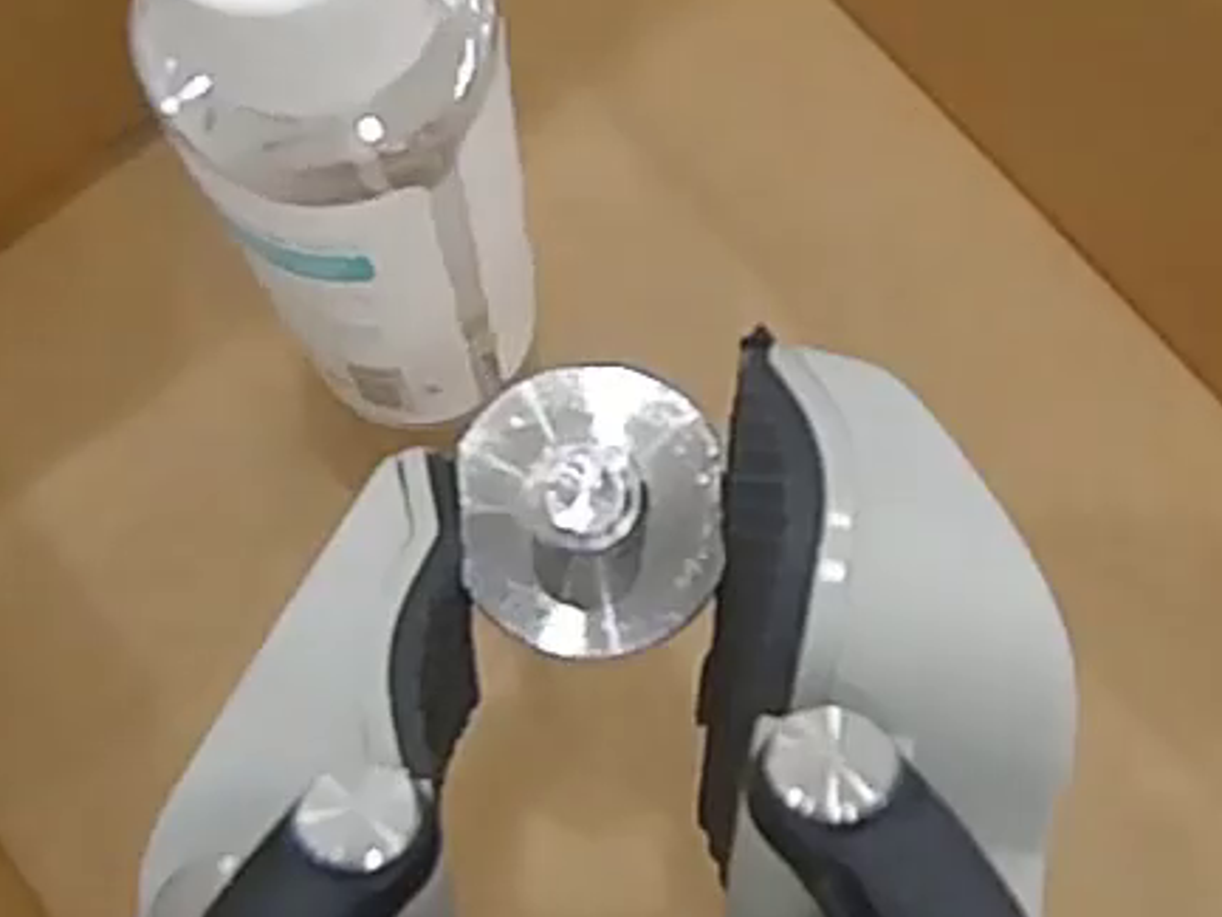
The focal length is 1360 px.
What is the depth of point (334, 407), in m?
0.228
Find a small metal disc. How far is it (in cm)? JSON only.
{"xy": [611, 498], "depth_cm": 12.8}
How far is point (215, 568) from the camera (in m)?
0.220
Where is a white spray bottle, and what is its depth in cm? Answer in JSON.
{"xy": [309, 32], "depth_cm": 12.4}
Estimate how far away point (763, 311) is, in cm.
23.2
